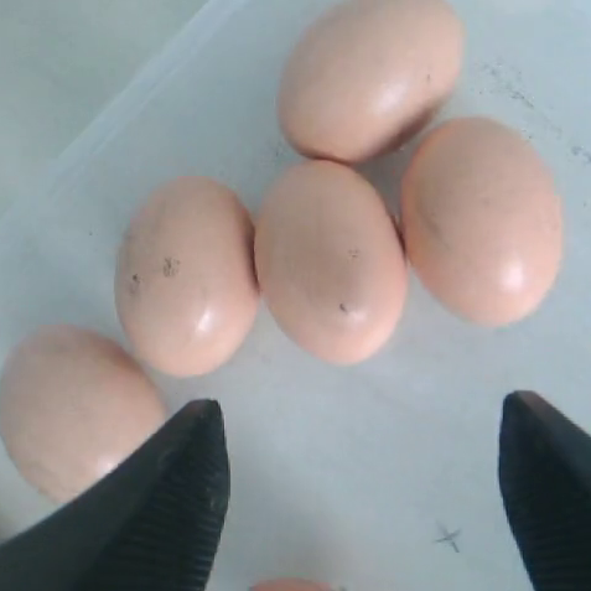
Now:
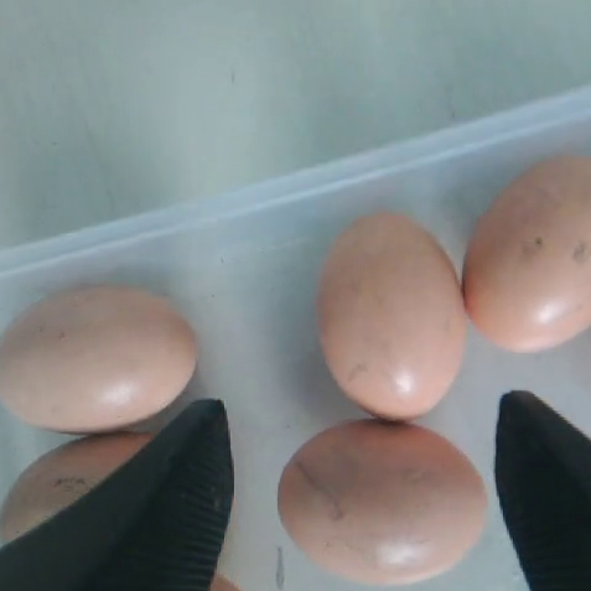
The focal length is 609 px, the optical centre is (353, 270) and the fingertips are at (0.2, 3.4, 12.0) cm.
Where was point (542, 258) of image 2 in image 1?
[144, 289]
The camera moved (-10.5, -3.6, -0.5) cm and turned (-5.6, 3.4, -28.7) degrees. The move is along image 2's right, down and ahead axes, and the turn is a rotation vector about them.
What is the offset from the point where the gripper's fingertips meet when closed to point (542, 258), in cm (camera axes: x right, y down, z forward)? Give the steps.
Same point in image 1: (144, 289)
Lens distortion: small
With the camera's turn undone = (144, 289) rotated by (5.6, -3.4, 28.7) degrees = (134, 116)
Shift in x = 134 − 542 = -408 px
Pixels from centre = 134 − 353 = -219 px
Depth = (focal length × move right − pixels from centre × move ahead) ÷ shift = (609 × (-10.5) − (-219) × (-0.5)) ÷ (-408) = (-6394.5 − 109.5) ÷ (-408) = -6504 ÷ (-408) = 15.9 cm
Right of the camera = (x − centre x) × depth ÷ focal length = (542 − 353) × 15.9 ÷ 609 = 4.9 cm
Down from the camera = (y − centre y) × depth ÷ focal length = (258 − 270) × 15.9 ÷ 609 = -0.3 cm
Offset = (right, down, depth) − fingertips = (4.9, -0.3, 15.9) − (0.2, 3.4, 12.0) = (4.7, -3.7, 3.9) cm
Is that point where the fingertips would close? no
